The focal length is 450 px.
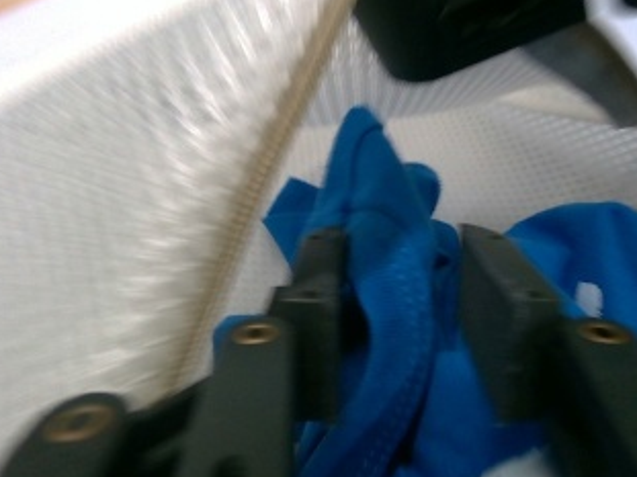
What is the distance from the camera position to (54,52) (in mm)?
279

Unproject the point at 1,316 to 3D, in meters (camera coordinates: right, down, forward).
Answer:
(-0.116, 0.029, 0.172)

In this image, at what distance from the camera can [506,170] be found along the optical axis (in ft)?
0.59

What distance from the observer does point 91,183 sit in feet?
0.68

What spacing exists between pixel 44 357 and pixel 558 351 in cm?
16.2

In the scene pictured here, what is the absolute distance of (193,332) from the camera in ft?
0.52

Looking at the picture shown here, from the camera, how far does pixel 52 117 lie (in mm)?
239

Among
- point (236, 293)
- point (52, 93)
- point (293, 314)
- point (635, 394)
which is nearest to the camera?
point (635, 394)

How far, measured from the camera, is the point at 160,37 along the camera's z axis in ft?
0.87

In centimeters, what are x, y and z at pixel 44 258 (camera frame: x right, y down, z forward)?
(-10.9, 0.8, 18.6)

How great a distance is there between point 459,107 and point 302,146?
77mm

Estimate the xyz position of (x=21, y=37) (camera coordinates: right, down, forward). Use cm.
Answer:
(-18.9, -12.9, 29.9)

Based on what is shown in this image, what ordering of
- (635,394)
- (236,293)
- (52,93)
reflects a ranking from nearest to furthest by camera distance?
(635,394) → (236,293) → (52,93)

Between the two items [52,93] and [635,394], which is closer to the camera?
[635,394]

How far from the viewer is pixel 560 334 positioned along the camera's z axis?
6.4cm

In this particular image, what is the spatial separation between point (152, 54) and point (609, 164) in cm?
24.1

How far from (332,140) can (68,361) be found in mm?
132

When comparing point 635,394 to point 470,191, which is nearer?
point 635,394

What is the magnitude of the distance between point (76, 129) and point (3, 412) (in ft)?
0.45

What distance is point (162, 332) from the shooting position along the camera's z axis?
158 mm

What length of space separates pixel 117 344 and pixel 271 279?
2.21 inches

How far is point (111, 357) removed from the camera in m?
0.15
